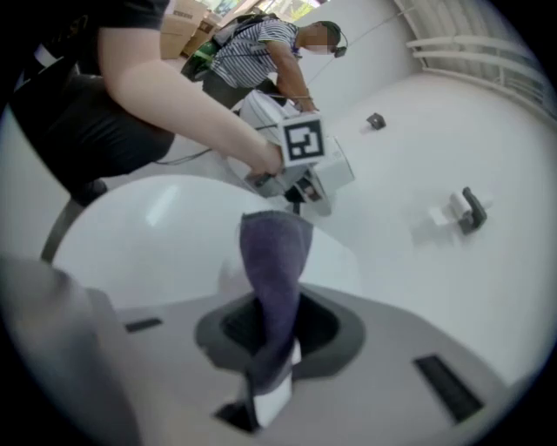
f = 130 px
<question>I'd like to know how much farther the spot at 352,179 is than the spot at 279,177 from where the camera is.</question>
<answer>490 mm</answer>
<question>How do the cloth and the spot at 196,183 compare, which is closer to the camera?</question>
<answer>The cloth</answer>
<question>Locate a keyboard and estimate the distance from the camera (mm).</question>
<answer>Not in view</answer>
